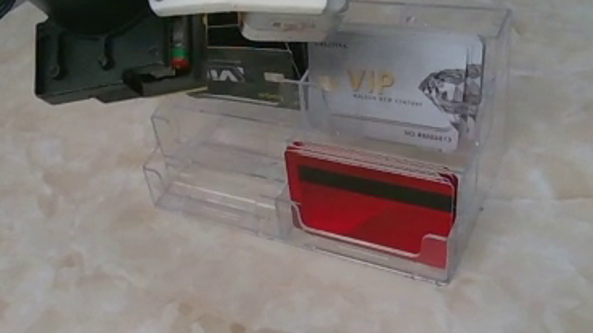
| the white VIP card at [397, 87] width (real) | 2.2 inches |
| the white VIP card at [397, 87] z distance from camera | 12.9 inches |
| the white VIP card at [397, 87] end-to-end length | 3.5 inches |
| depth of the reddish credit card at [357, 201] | 13.2 inches |
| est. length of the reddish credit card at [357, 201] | 3.6 inches |
